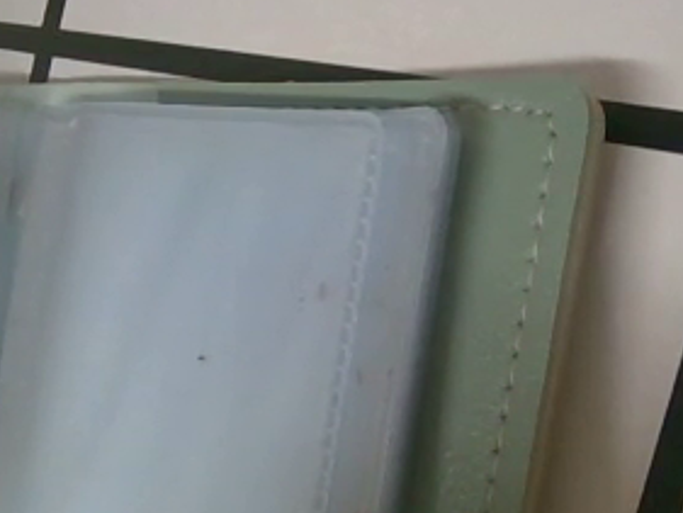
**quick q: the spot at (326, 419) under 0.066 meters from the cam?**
Nope.

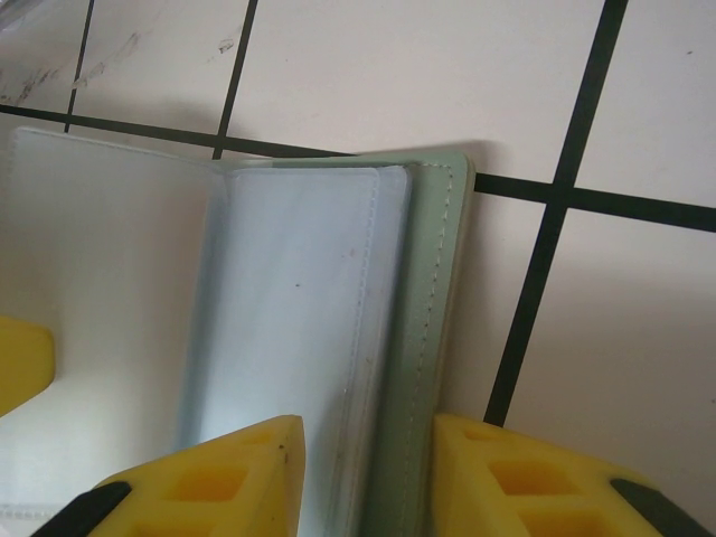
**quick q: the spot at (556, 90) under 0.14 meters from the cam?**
Yep.

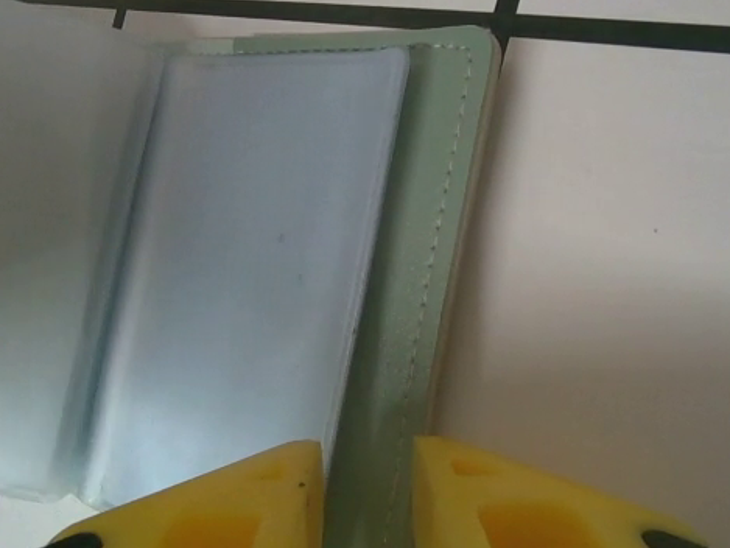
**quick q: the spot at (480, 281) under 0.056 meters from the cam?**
Nope.

